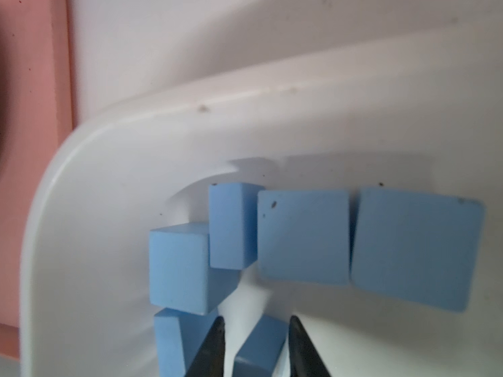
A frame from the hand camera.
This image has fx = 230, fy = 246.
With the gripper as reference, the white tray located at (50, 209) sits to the left.
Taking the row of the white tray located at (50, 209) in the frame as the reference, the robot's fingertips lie below it.
